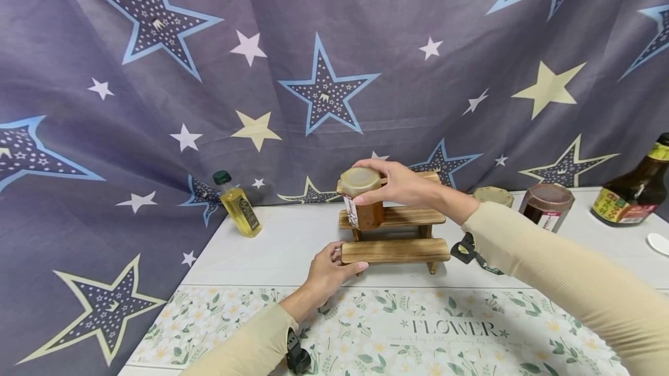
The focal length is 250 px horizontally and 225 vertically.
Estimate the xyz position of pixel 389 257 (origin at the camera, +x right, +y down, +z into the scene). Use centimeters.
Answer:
(8.8, 14.2, 46.4)

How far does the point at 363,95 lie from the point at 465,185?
367mm

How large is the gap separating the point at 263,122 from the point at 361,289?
442 mm

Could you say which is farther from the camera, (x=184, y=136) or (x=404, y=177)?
(x=184, y=136)

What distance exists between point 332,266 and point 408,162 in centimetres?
32.1

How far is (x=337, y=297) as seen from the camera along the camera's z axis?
1.542 ft

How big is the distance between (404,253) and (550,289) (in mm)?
233

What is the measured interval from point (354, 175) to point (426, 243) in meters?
0.20

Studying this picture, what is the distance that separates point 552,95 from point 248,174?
676 mm

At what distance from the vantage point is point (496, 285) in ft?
1.45

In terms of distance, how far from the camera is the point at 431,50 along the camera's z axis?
0.40 meters

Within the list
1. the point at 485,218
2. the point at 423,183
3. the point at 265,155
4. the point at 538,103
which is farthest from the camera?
the point at 265,155

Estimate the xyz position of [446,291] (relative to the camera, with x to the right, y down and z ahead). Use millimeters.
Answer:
(186, 205, 447)

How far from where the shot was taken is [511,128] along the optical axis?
1.743 feet

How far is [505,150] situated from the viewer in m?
0.56

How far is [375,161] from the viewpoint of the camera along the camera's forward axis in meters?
0.41

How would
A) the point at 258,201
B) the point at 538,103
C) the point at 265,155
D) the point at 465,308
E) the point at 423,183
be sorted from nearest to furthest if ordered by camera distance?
the point at 423,183, the point at 465,308, the point at 538,103, the point at 265,155, the point at 258,201

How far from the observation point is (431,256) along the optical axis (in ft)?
1.48

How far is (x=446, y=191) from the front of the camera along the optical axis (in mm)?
327

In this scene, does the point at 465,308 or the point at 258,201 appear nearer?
the point at 465,308

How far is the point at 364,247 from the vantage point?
489 millimetres

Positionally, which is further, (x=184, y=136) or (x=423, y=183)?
(x=184, y=136)

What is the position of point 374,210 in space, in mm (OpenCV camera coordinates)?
(57, 43, 433)
